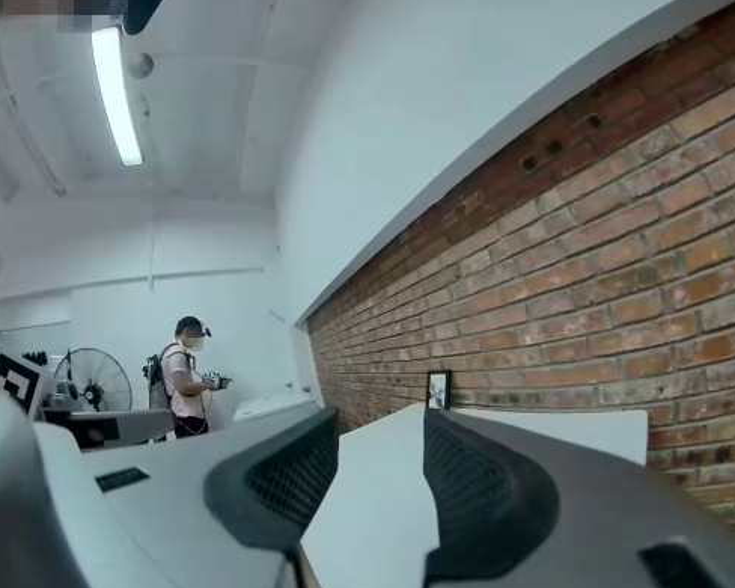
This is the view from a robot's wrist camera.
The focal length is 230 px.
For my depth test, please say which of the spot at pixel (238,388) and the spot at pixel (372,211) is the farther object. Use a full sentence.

As for the spot at pixel (238,388) and the spot at pixel (372,211), the farther away is the spot at pixel (238,388).

